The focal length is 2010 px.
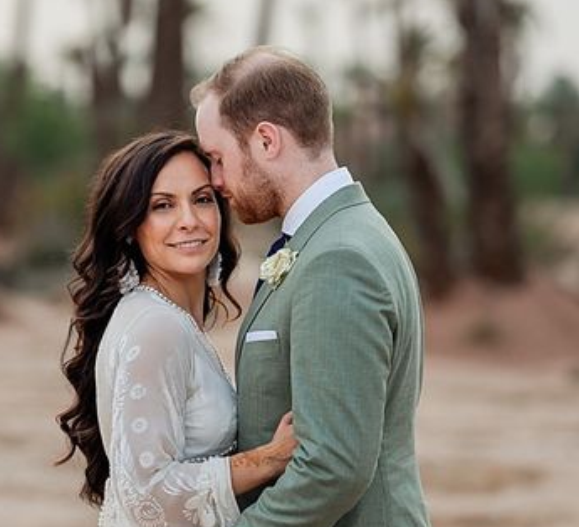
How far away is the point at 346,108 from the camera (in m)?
67.2

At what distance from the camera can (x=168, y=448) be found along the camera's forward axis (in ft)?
11.3

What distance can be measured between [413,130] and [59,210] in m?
7.39

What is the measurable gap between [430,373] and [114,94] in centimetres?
2899

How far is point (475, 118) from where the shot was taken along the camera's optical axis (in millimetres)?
25671

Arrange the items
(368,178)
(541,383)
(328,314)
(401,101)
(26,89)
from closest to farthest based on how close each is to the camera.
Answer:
(328,314), (541,383), (401,101), (368,178), (26,89)

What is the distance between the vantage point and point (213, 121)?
11.4 feet

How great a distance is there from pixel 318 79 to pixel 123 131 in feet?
146

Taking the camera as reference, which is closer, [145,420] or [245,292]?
[145,420]

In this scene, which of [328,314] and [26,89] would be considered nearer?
[328,314]

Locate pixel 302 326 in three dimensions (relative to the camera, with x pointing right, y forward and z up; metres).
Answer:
(0.02, 3.33, -0.10)

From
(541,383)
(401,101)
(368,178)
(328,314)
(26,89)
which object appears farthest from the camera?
(26,89)

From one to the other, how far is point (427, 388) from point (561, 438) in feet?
12.7

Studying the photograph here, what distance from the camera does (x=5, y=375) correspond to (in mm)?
19816

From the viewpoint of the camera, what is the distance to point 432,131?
85.9 feet

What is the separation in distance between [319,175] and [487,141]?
872 inches

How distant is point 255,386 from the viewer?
11.5ft

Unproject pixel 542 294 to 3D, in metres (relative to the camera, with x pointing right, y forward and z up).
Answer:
(3.08, 24.77, -0.38)

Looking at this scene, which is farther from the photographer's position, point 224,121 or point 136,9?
point 136,9

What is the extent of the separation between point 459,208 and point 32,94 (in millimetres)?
39112

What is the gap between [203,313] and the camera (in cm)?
377

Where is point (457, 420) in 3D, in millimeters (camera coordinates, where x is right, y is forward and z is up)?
(1424, 17225, -1335)

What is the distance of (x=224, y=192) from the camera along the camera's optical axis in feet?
11.7
